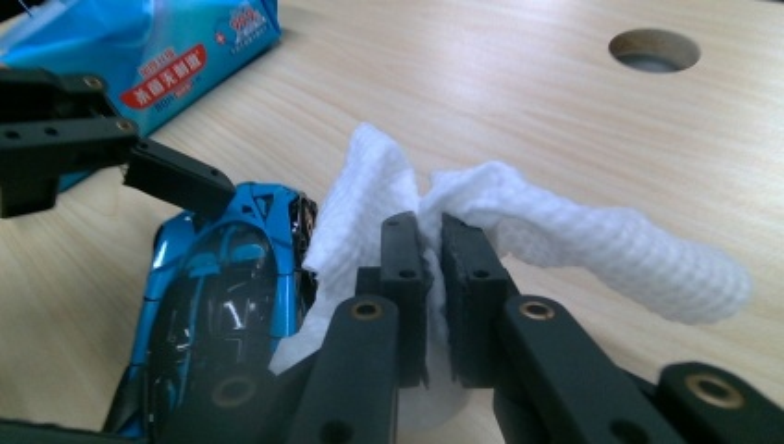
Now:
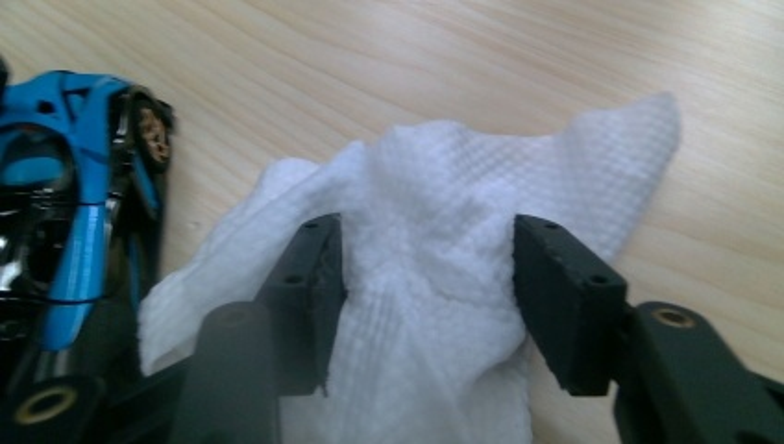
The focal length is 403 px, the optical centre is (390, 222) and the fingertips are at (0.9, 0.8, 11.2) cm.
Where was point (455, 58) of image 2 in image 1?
[521, 158]
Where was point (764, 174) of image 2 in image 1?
out of view
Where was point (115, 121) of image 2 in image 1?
[294, 219]
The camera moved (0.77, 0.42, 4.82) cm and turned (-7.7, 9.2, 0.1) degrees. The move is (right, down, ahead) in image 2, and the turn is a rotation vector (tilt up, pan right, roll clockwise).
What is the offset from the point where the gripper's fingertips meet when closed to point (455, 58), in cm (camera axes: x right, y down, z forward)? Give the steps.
Match in image 1: (521, 158)
Lens distortion: small
With the camera's turn undone = (521, 158) rotated by (7.7, -9.2, -0.1) degrees = (455, 104)
Shift in y = 104 - 58 = 46 px
Pixels from centre = 104 - 222 = -118 px
Depth = (focal length × move down - pixels from centre × move ahead) / shift = (403 × 0.42 - (-118) × 4.82) / 46 = (169.26 - (-568.76)) / 46 = 738.02 / 46 = 16.0 cm
Right of the camera = (x - centre x) × depth / focal length = (455 - 390) × 16.0 / 403 = 2.6 cm
Down from the camera = (y - centre y) × depth / focal length = (58 - 222) × 16.0 / 403 = -6.5 cm
Offset = (right, down, depth) - fingertips = (2.6, -6.5, 16.0) - (0.9, 0.8, 11.2) = (1.7, -7.3, 4.8) cm
Would closing now pinch that exact spot? no
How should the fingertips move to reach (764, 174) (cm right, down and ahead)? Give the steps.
Match in image 1: out of view, so can't triangulate
Depth ≈ 13.0 cm
Right of the camera = (x - centre x) × depth / focal length = (764 - 390) × 13.0 / 403 = 12.1 cm
Down from the camera = (y - centre y) × depth / focal length = (174 - 222) × 13.0 / 403 = -1.5 cm
Offset = (right, down, depth) - fingertips = (12.1, -1.5, 13.0) - (0.9, 0.8, 11.2) = (11.2, -2.3, 1.8) cm
Would closing now pinch that exact spot? no
